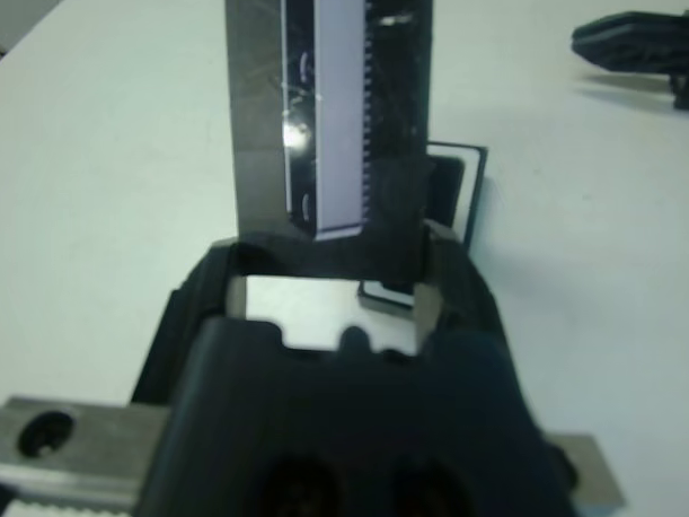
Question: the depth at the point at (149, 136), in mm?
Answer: 282 millimetres

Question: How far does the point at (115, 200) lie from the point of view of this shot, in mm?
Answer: 254 millimetres

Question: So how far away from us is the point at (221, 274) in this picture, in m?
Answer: 0.08 metres

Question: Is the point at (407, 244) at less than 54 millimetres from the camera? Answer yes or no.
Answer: No

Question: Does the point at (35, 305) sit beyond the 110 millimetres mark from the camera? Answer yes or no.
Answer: Yes

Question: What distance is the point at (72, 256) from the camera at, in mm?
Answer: 234 millimetres

